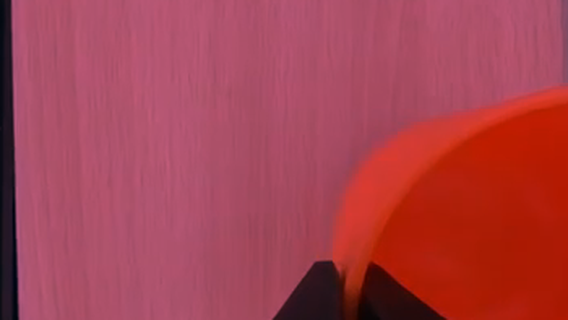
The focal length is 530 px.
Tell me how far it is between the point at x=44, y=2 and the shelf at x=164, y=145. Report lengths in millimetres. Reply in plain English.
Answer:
That's roughly 69 millimeters.
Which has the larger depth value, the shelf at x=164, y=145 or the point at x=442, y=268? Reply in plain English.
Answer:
My answer is the shelf at x=164, y=145.
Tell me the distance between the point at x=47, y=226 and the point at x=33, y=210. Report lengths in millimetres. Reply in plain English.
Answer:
Estimated: 8 millimeters.
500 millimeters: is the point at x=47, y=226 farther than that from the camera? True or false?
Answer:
False
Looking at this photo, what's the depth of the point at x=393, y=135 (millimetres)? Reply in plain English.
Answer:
Estimated at 180 millimeters.
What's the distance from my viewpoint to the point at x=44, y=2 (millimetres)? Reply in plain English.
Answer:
The point at x=44, y=2 sits about 195 millimeters away.
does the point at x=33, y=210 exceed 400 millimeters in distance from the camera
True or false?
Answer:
False
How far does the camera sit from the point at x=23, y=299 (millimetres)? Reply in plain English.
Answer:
About 186 millimeters from the camera.
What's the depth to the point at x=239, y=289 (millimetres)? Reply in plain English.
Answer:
Its depth is about 180 millimeters.
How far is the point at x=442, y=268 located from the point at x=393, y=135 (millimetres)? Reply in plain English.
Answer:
roughly 51 millimeters
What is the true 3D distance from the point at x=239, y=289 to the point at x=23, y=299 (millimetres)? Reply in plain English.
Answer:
78 millimeters or so.
